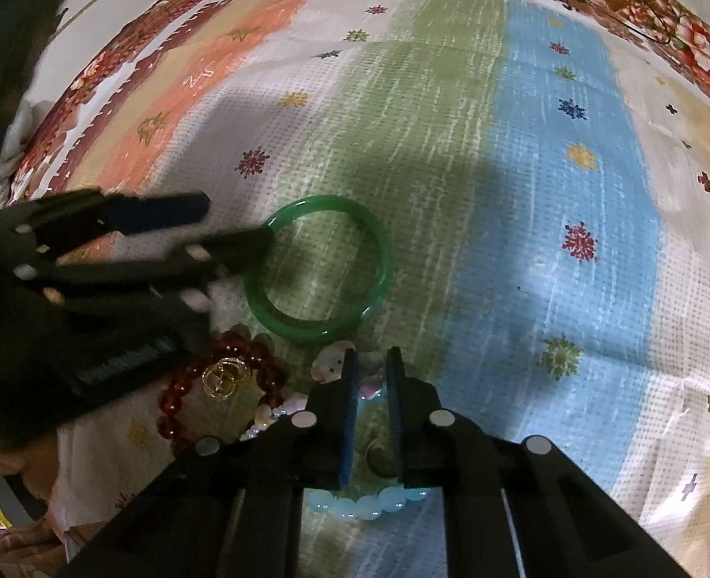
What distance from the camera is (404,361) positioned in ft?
0.424

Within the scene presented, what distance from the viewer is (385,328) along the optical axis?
0.135 meters

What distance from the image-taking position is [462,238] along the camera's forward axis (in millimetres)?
140

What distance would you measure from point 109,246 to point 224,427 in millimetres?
158

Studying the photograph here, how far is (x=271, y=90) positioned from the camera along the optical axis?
0.195 metres

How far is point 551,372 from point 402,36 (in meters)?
0.273

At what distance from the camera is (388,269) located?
0.140m

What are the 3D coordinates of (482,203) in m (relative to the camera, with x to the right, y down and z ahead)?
(0.063, -0.043, 0.143)

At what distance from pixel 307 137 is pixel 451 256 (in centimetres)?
11.3

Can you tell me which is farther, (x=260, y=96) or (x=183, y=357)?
(x=260, y=96)

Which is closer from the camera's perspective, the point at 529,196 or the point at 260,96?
the point at 529,196

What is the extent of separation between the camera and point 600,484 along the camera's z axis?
0.094 meters

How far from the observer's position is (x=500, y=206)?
14.1cm

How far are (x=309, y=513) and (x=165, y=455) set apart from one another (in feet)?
0.275

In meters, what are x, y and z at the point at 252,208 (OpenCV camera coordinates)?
(-0.058, -0.045, 0.164)

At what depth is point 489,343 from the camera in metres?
0.125

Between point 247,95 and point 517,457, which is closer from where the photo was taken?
point 517,457

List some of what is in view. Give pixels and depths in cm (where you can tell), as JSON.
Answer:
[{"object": "pale blue bead bracelet", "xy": [359, 504]}, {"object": "striped cloth", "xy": [551, 183], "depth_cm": 14.0}]
